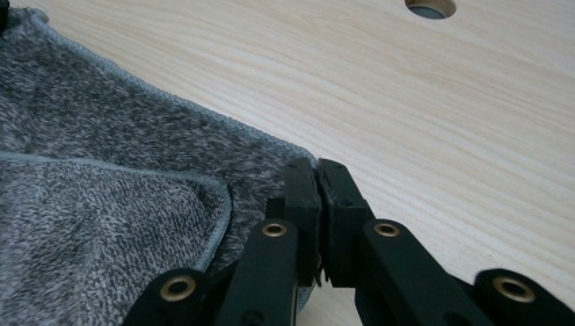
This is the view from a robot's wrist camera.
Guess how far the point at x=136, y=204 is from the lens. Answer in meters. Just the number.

0.181

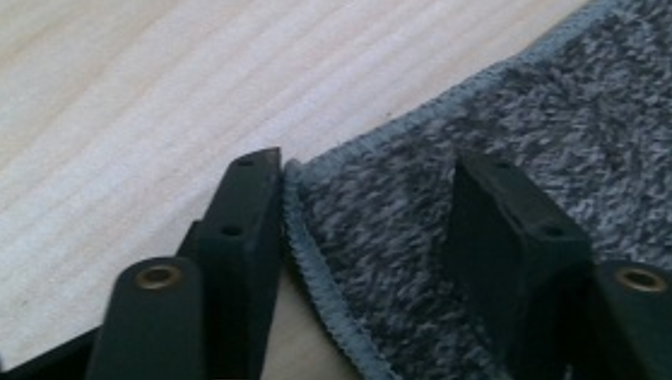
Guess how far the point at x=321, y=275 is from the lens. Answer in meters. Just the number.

0.106

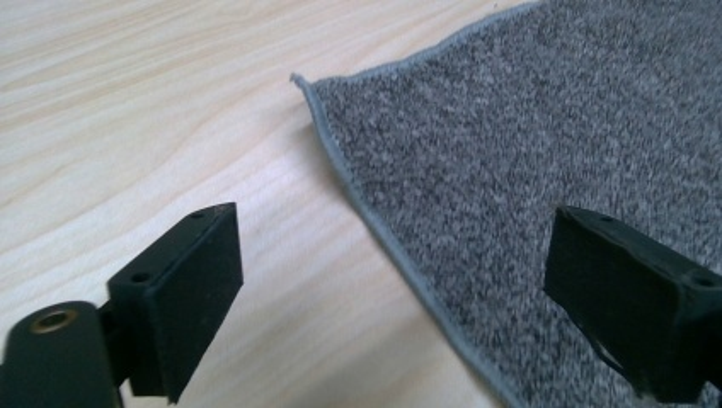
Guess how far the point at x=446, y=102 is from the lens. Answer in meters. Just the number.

0.166

